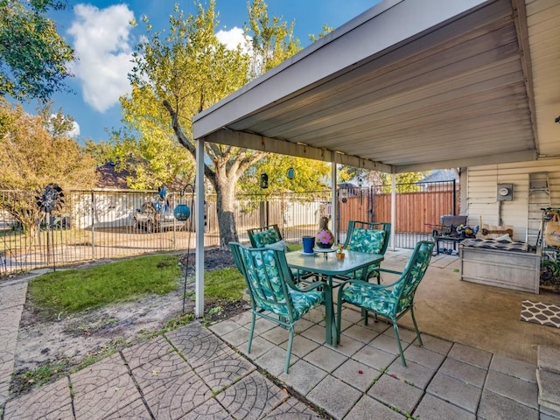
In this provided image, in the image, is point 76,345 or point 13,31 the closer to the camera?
point 76,345

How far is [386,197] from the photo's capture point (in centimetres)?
1178

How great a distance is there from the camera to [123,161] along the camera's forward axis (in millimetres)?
9430

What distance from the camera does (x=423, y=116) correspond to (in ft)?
10.6

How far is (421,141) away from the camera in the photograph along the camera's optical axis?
449 centimetres

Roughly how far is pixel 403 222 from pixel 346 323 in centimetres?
938

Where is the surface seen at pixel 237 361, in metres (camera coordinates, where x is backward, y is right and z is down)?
(-2.28, -0.37, 1.33)

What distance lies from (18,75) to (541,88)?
961 cm

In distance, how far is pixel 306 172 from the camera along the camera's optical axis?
8.14 meters

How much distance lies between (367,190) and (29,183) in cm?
1240

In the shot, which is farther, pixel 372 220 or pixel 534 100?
pixel 372 220

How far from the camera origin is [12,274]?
5.35m

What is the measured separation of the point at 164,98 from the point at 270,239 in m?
4.21

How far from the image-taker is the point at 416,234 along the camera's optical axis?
10859mm

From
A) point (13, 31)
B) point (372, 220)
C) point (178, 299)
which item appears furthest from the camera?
point (372, 220)

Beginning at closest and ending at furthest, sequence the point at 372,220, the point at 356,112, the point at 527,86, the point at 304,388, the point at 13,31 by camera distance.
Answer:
the point at 304,388 → the point at 527,86 → the point at 356,112 → the point at 13,31 → the point at 372,220

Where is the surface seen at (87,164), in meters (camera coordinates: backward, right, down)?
(-10.99, -8.14, -1.95)

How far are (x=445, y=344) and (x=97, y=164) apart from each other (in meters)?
16.9

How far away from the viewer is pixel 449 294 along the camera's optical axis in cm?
390

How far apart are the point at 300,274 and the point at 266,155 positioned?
5.07m

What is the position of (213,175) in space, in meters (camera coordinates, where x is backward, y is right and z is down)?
(-7.30, -1.88, -0.97)

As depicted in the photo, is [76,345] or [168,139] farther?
[168,139]

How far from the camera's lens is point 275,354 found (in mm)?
2377
